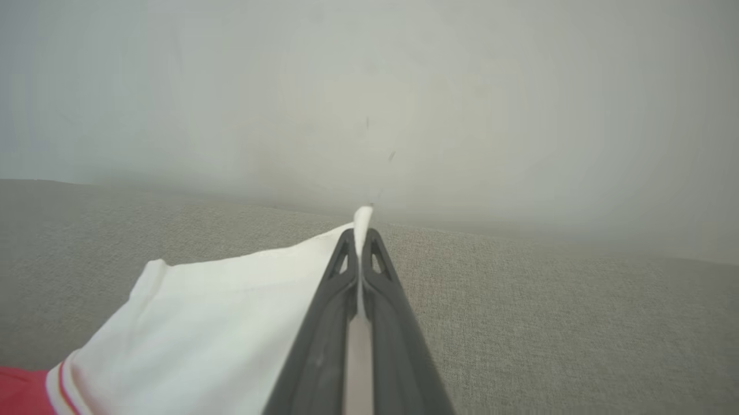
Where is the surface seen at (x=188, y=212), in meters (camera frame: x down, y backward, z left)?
(0.006, -0.298, 0.190)

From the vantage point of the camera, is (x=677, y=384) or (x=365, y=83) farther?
(x=365, y=83)

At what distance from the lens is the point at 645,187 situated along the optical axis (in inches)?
11.73

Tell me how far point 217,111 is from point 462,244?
1.142ft

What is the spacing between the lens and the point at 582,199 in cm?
32.5

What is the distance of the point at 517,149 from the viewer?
1.013 ft

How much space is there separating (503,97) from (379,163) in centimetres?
15.5

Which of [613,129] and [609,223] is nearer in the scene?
[613,129]

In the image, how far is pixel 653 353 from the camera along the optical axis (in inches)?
6.92

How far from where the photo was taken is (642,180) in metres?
0.29

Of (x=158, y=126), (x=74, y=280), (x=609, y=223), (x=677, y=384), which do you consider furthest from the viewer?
(x=158, y=126)

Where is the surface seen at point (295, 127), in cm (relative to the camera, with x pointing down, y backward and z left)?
(-10.2, -36.0, 9.3)

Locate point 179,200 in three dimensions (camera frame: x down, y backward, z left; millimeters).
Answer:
(-7, -320, 214)

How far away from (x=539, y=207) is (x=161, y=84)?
1.679ft

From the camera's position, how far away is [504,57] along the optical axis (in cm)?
25.8

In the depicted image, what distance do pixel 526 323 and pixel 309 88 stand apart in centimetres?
30.7

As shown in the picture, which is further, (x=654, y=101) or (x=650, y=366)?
(x=654, y=101)

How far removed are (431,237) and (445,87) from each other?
152mm

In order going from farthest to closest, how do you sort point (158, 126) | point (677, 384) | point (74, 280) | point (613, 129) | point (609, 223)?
point (158, 126) → point (609, 223) → point (613, 129) → point (74, 280) → point (677, 384)

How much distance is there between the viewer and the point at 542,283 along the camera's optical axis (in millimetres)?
222

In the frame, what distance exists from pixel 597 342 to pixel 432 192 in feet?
0.75

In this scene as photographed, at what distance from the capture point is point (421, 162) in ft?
1.14

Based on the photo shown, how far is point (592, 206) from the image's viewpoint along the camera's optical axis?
1.070 ft
